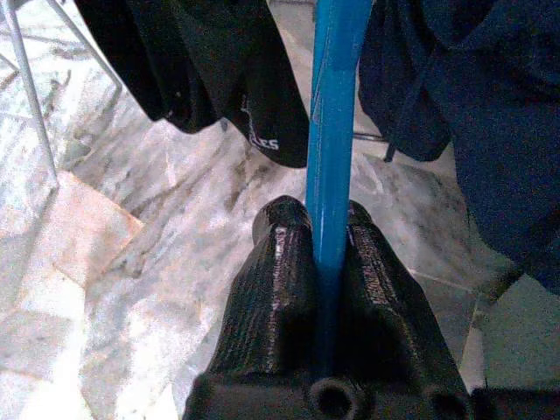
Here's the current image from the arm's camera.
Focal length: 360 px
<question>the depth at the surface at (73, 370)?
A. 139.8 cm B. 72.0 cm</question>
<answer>B</answer>
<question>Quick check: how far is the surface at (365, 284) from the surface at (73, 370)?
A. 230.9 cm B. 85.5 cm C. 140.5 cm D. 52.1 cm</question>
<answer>B</answer>
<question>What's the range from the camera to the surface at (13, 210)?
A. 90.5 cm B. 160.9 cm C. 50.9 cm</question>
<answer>A</answer>
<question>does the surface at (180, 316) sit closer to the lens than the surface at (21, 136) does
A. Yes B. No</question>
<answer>A</answer>
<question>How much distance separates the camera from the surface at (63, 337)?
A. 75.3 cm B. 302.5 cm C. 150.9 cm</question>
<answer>A</answer>
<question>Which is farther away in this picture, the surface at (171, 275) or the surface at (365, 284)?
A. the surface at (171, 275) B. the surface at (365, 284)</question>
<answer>A</answer>
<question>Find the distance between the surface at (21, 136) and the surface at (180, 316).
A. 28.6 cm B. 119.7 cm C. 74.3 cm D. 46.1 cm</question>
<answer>C</answer>
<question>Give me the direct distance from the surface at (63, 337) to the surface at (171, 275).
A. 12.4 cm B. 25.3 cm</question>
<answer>B</answer>
